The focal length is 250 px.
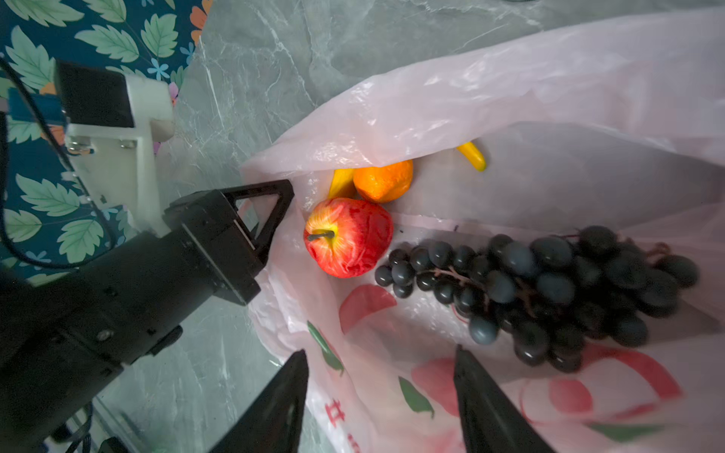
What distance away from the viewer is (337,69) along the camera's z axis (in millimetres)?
302

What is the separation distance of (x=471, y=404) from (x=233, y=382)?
0.30 meters

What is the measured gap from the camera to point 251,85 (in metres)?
0.36

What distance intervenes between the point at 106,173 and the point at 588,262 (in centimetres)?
27.0

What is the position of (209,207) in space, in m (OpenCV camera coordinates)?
(-0.099, -0.007, 0.149)

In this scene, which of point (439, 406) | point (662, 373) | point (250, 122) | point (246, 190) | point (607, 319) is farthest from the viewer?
point (250, 122)

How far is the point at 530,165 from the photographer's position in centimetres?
20.6

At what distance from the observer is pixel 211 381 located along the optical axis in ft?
0.94

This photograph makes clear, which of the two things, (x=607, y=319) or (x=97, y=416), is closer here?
(x=607, y=319)

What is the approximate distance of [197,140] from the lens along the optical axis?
380 millimetres

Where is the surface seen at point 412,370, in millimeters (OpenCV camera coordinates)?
(28, 111, 198)

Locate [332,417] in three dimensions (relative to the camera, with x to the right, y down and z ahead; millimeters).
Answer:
(-26, 108, 147)

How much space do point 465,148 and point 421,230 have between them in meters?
0.07

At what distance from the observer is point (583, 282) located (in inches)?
5.60

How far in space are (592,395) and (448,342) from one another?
9.3 cm

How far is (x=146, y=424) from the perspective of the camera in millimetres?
312

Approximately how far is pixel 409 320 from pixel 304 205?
130mm

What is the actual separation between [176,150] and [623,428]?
21.38 inches

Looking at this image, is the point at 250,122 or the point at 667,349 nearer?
the point at 667,349

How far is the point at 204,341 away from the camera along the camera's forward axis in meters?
0.30

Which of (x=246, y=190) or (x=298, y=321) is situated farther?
(x=246, y=190)

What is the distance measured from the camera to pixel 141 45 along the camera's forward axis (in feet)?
1.42

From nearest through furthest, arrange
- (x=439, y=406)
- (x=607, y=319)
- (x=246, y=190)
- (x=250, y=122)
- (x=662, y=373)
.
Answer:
(x=662, y=373) → (x=607, y=319) → (x=439, y=406) → (x=246, y=190) → (x=250, y=122)
